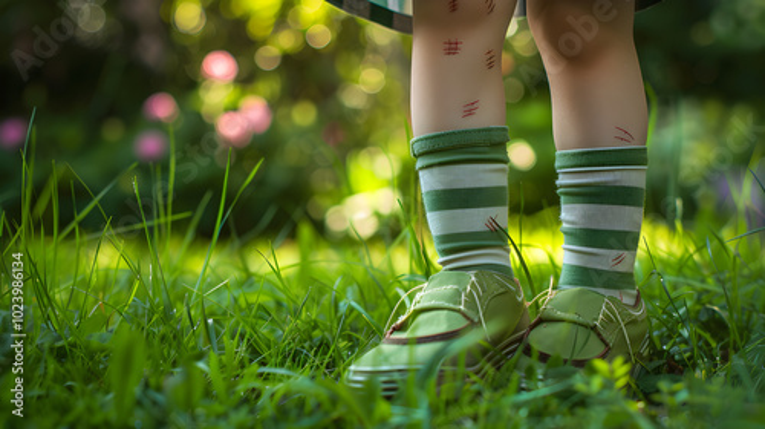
i need the depth for the striped sock @ x=602, y=218
Tell me briefly.
823 millimeters, roughly.

Estimate the camera's range to the green shoe @ x=449, y=330. Tell me briefly.
Roughly 739 millimeters from the viewpoint.

How far back from the lens is the sock cuff @ x=461, y=147? Tell me briefly.
Somewhere near 779 millimeters.

what is distance of the shoe sole @ x=406, y=373 to the camera
Tell me briefly.
Maybe 705 millimeters.

From where this photo was taken, how far away is the point at x=28, y=345? Tell me briefly.
I'd estimate 763 millimeters.

